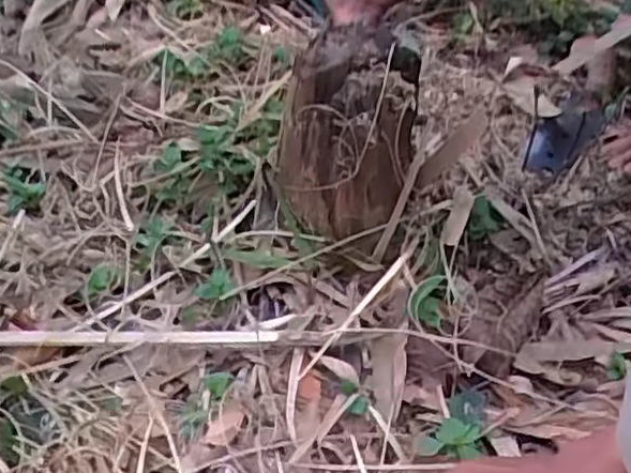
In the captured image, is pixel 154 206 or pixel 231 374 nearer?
pixel 231 374

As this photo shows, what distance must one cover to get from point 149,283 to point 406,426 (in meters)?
0.319

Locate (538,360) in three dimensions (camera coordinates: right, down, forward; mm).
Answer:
(241, 134, 772)

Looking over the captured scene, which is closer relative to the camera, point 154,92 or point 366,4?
point 154,92

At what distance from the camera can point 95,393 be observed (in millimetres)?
743

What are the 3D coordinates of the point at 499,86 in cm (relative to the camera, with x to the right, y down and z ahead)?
(28.0, -22.9, 108.9)

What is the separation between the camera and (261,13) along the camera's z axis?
1.217m

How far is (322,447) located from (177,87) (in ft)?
1.923

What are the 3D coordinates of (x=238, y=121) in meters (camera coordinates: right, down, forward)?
(-0.100, -0.149, 0.934)

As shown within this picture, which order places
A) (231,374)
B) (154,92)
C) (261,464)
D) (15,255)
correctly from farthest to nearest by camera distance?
(154,92)
(15,255)
(231,374)
(261,464)

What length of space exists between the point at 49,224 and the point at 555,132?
689mm

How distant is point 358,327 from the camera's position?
742 millimetres

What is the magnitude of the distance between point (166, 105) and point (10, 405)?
0.491m

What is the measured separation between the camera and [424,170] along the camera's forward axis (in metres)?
0.778

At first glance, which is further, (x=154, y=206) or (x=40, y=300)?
(x=154, y=206)

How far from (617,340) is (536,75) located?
0.529 metres

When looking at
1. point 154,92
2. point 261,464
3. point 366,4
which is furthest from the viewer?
point 366,4

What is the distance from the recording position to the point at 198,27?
3.723 feet

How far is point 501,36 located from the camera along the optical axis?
4.007 ft

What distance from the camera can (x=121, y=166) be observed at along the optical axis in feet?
3.133

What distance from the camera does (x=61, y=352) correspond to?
2.464ft

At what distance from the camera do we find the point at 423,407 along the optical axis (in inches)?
28.99

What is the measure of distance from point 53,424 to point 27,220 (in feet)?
1.077
